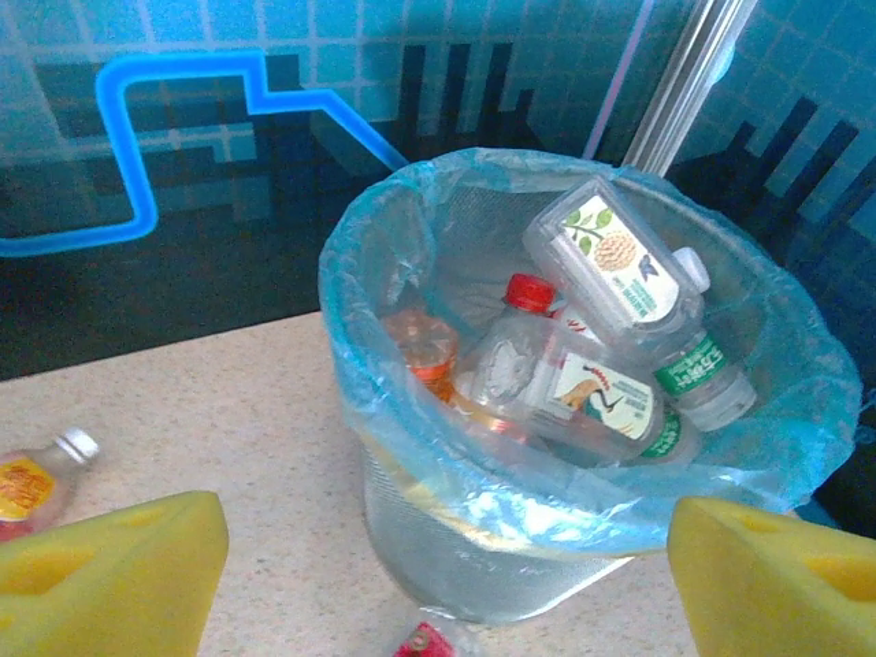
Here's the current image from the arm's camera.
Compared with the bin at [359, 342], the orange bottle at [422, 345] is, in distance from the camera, farther.
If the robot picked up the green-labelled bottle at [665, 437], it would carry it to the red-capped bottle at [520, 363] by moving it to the left in the frame.
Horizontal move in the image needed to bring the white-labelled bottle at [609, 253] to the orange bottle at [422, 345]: left.
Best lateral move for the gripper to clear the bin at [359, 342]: right.
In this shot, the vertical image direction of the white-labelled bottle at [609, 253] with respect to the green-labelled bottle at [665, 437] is up.
